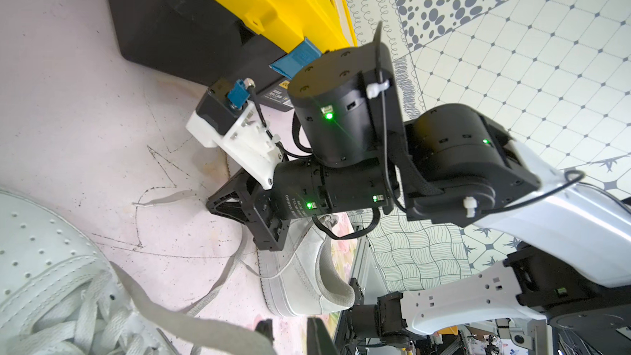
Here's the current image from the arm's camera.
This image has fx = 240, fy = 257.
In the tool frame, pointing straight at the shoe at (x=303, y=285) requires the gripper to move down.
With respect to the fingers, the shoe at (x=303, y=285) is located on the right.
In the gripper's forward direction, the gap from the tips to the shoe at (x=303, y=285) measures 16.9 centimetres.
